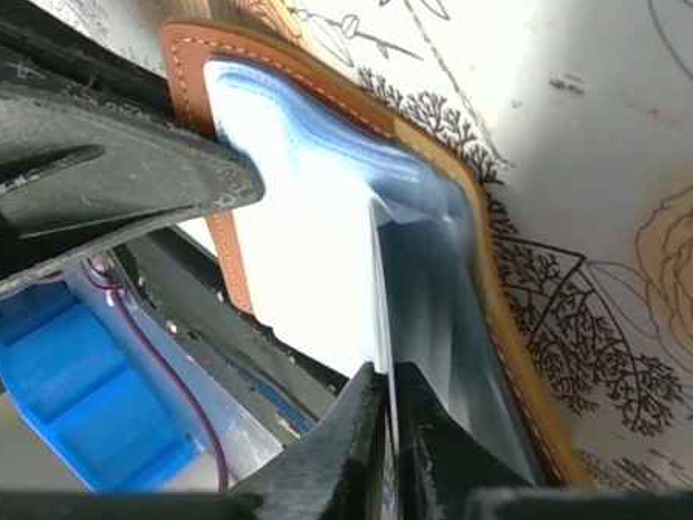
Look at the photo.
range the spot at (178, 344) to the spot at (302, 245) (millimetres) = 289
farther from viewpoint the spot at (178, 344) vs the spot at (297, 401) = spot at (178, 344)
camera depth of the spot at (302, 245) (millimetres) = 162
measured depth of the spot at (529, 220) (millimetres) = 109
